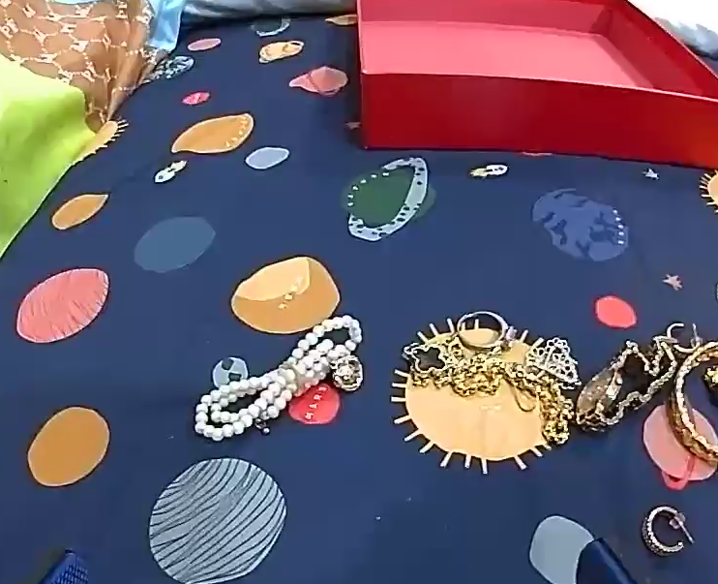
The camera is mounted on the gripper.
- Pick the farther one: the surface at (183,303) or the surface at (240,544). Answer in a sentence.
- The surface at (183,303) sits farther back.
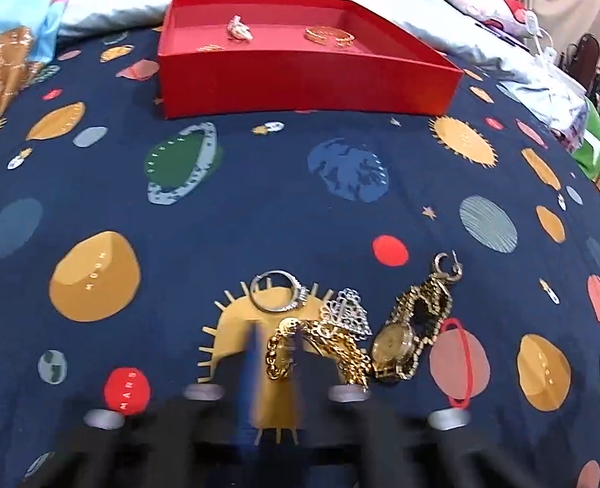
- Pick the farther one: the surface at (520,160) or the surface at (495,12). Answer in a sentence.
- The surface at (495,12) sits farther back.
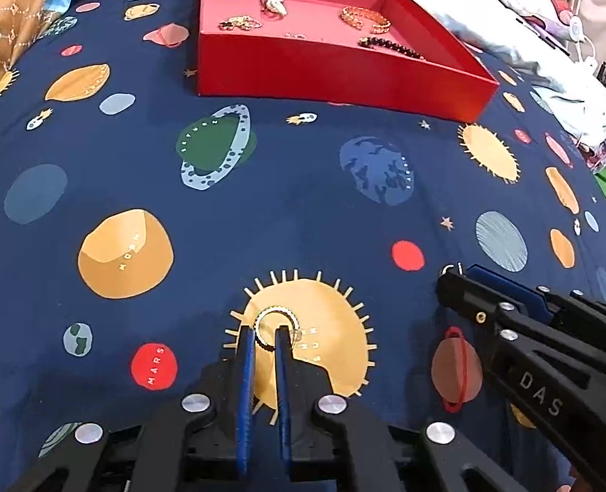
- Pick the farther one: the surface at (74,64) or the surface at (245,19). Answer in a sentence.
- The surface at (245,19) sits farther back.
